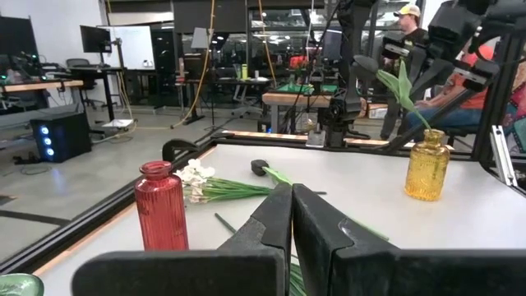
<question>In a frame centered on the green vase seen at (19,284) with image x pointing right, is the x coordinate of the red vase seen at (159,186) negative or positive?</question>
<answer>Positive.</answer>
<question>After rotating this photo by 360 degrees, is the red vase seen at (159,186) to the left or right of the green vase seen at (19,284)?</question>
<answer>Right.</answer>
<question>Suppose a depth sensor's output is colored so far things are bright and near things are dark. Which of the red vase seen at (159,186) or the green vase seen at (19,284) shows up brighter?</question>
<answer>The red vase.</answer>
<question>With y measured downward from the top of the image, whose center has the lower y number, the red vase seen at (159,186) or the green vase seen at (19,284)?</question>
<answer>The red vase.</answer>
